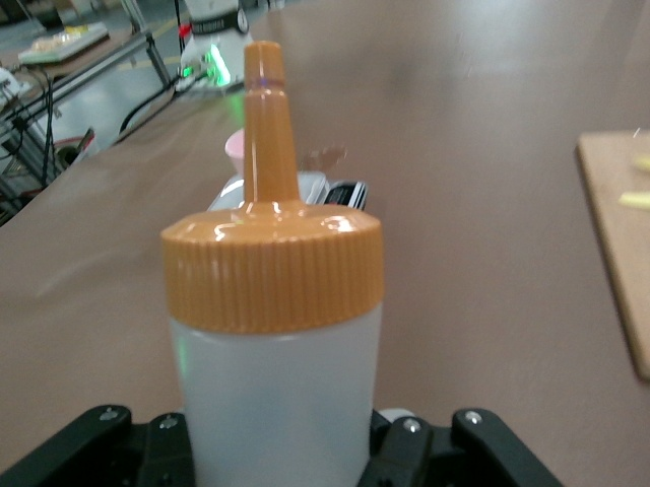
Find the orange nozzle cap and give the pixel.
x=272, y=268
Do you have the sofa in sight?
Nope
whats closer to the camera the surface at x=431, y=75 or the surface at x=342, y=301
The surface at x=342, y=301
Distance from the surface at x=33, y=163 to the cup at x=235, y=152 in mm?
Approximately 1278 mm
